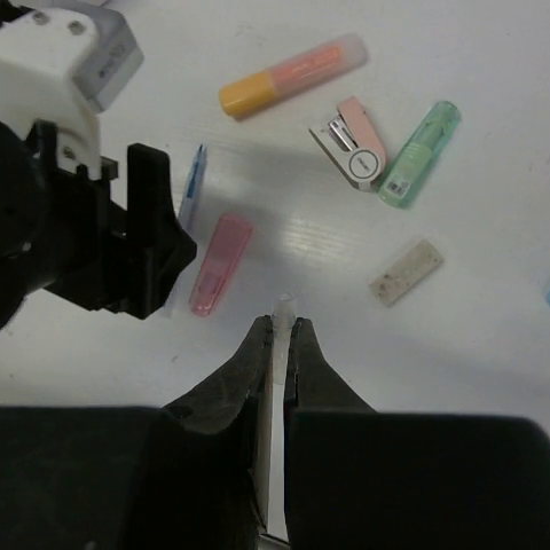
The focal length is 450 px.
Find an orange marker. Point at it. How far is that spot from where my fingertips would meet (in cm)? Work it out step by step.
Where the fingertips would meet: pixel (284, 329), depth ~ 14.9 cm
Orange marker: pixel (254, 92), depth ~ 34.9 cm
Ahead = object depth - fingertip depth = 34.9 - 14.9 = 20.0 cm
Right of the fingertips ~ -3.1 cm
Down from the fingertips ~ -15.9 cm
Total distance = sqrt(ahead**2 + right**2 + down**2) = sqrt(20.0**2 + (-3.1)**2 + (-15.9)**2) = 25.7 cm
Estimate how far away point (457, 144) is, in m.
0.335
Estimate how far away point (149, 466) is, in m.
0.033
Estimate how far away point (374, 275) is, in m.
0.344
